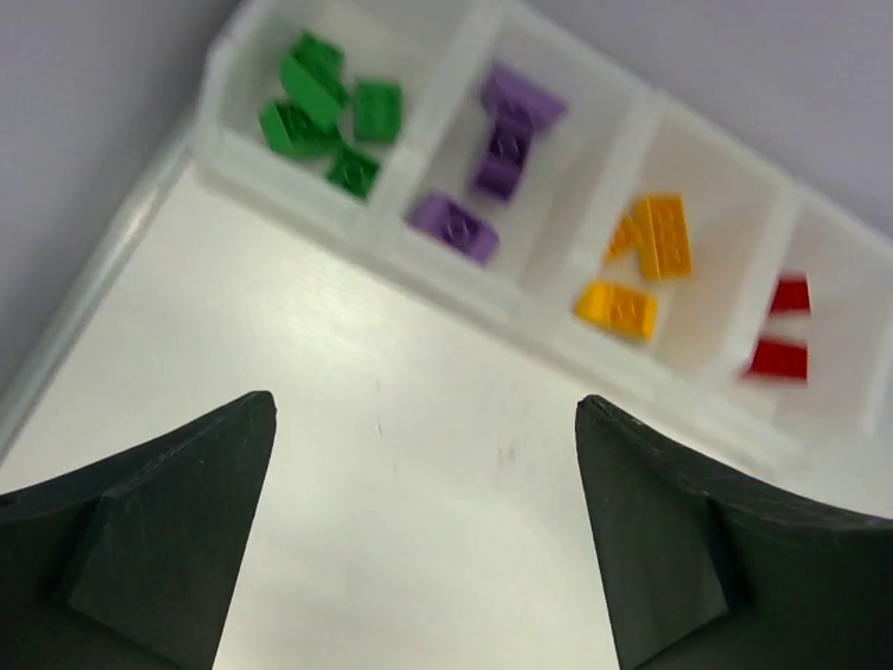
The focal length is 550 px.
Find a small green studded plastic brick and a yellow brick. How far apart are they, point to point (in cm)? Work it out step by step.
Small green studded plastic brick: at (377, 98), depth ≈ 38.5 cm
Yellow brick: at (659, 215), depth ≈ 41.5 cm
Offset in the image plane ≈ 22.5 cm
Depth offset = 41.5 - 38.5 = 3.0 cm
Straight-line distance = √(offset in the image plane² + depth offset²) = √(22.5² + 3.0²) = 22.7 cm
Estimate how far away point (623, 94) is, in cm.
37.3
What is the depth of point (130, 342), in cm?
33.8
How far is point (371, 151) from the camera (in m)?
0.386
